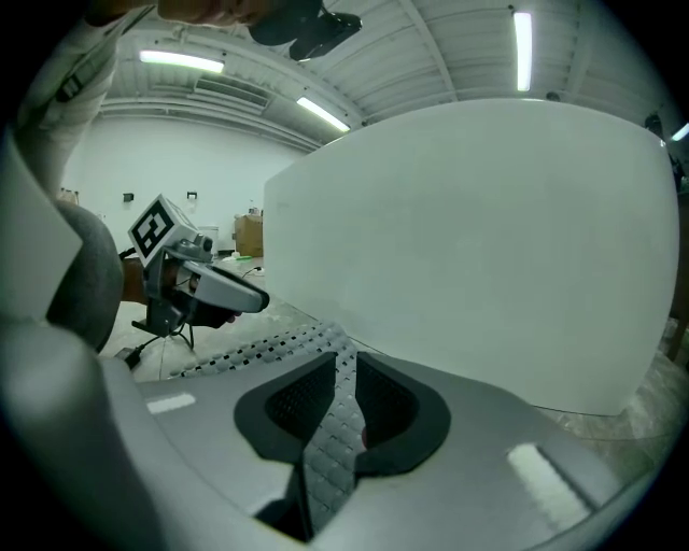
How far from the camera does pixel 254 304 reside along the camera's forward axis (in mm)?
168

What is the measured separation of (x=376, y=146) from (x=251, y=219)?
244.9 centimetres

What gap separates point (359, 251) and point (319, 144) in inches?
164.15

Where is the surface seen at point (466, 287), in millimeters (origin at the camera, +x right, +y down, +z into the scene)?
(220, 25, 257)

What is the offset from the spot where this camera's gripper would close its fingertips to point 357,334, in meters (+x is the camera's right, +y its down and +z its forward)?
(0.039, 0.114, 0.329)

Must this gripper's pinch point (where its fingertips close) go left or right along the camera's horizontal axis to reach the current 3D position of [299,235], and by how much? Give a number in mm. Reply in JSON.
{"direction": "left", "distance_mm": 155}

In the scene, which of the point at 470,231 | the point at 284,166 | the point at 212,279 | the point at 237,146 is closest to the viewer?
the point at 212,279

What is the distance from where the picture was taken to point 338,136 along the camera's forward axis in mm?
3230

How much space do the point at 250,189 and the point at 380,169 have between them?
3.470 meters

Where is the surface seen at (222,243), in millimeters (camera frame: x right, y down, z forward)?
(-2318, -572, 2578)

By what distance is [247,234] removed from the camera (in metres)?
2.201

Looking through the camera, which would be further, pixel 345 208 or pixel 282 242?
pixel 282 242

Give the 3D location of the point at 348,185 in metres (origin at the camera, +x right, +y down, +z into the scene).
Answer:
(0.005, -0.229, 0.389)

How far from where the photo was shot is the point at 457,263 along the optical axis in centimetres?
26.3

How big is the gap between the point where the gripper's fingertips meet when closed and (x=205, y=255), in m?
0.223

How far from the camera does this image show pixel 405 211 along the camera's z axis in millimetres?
310

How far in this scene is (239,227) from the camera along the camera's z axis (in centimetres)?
228.6

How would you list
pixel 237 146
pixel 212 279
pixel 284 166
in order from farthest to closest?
pixel 284 166 → pixel 237 146 → pixel 212 279

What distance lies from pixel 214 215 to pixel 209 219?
0.115m

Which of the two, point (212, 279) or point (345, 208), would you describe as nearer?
point (212, 279)

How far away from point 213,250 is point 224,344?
237.0 centimetres

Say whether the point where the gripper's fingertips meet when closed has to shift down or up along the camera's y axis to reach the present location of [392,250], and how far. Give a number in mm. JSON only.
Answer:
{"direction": "up", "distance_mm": 105}

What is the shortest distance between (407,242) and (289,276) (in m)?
0.473

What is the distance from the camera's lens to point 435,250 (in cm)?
28.6

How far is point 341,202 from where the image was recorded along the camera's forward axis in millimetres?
410

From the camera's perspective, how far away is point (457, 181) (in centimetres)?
23.7

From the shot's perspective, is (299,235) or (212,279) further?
(299,235)
